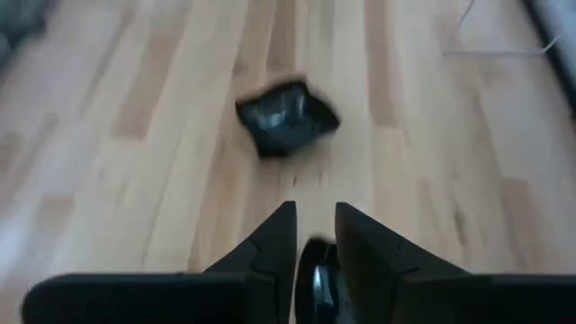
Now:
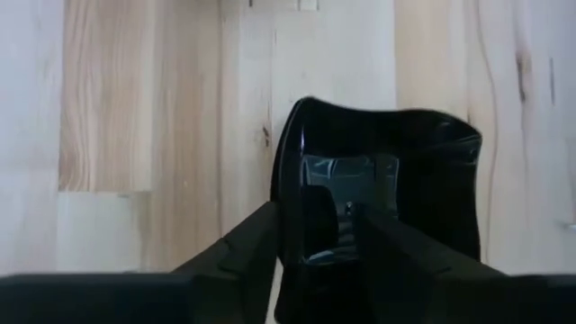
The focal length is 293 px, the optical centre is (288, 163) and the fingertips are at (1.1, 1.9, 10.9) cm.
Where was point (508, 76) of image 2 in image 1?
[449, 225]
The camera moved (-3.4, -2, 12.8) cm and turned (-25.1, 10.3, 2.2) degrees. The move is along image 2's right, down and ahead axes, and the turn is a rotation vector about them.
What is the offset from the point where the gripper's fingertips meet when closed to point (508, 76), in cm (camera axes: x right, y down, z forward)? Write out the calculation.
Match in image 1: (449, 225)
Lens distortion: small
Corrected for the turn = (449, 225) rotated by (25.1, -10.3, -2.2) degrees = (386, 90)
Parallax in x = 386 - 508 = -122 px
Pixels from centre = 386 - 288 = 98 px
Depth = (focal length × move right - pixels from centre × move ahead) / parallax = (293 × (-3.4) - 98 × 12.8) / (-122) = (-996.2 - 1254.4) / (-122) = -2250.6 / (-122) = 18.4 cm
Right of the camera ≈ 14.0 cm
Down from the camera ≈ -5.5 cm
From the fingertips = (right, down, depth) - fingertips = (14.0, -5.5, 18.4) - (1.1, 1.9, 10.9) = (12.9, -7.4, 7.5) cm
Would the fingertips close on that exact spot? no
